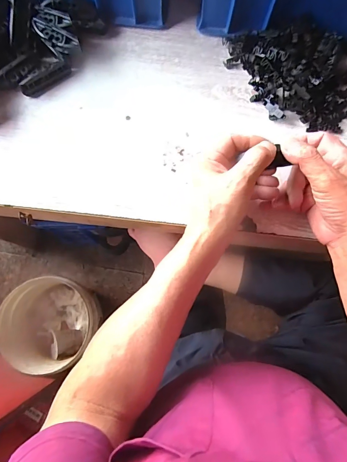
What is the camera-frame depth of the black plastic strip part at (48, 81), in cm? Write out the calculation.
Edge pixels: (22, 93), (67, 63)
Actual size across the line of sight ≈ 7.2 cm
Apparent size = √((67 − 22)² + (93 − 63)²) = 54 px
Focal length ≈ 300 px
Distance from the camera = focal length × actual size ÷ apparent size = 300 × 7.2 ÷ 54 = 40.0 cm
